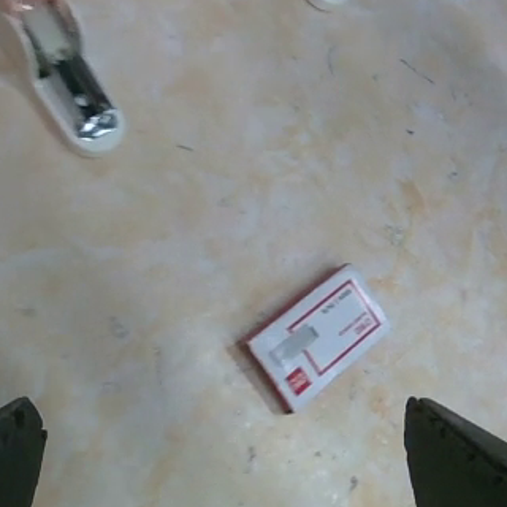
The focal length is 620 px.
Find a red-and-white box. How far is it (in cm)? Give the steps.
Pixel: (333, 325)
Opposite edges: (295, 304), (344, 368)
Size in pixels = √((344 − 295)² + (368 − 304)²) = 81 px
Real size ≈ 3.7 cm
Depth = focal length × real size ÷ size in pixels = 620 × 3.7 ÷ 81 = 28.3 cm
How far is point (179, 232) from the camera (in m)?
0.279
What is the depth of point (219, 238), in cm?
28.5
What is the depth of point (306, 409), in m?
0.288
